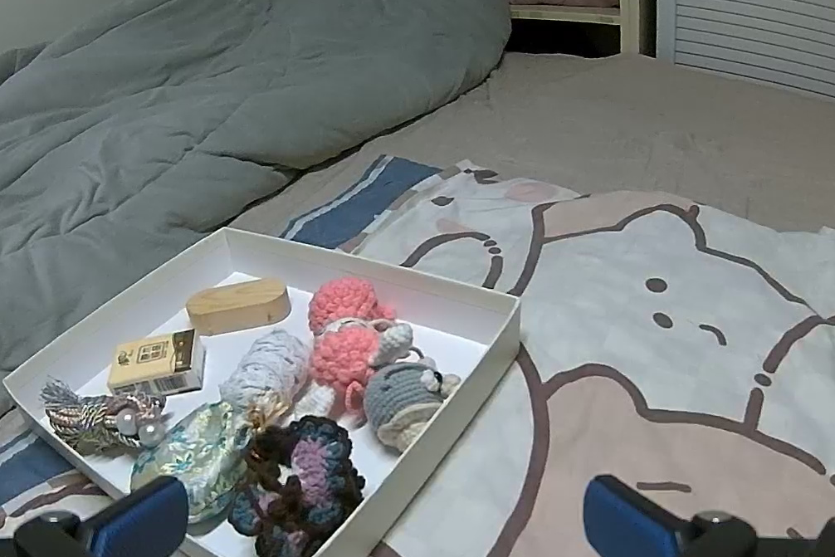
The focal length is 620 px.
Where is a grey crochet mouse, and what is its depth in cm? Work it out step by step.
Pixel: (403, 404)
Edges: (373, 431), (429, 362)
Span in pixels = sqrt((429 - 373)**2 + (431 - 362)**2) = 89 px
Actual span ~ 5.5 cm
Distance = focal length * actual span / span in pixels = 620 * 5.5 / 89 = 38.3 cm
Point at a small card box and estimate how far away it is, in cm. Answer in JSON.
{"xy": [158, 371], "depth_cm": 45.1}
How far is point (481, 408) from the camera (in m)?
0.424
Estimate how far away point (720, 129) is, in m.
0.769
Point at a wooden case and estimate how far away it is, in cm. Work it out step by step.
Pixel: (237, 306)
Edges: (189, 316), (288, 297)
Span in pixels = sqrt((288 - 189)**2 + (316 - 297)**2) = 101 px
Actual span ~ 8.8 cm
Distance = focal length * actual span / span in pixels = 620 * 8.8 / 101 = 54.0 cm
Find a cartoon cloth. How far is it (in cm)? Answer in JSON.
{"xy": [752, 350], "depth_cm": 41.4}
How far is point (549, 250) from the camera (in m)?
0.560
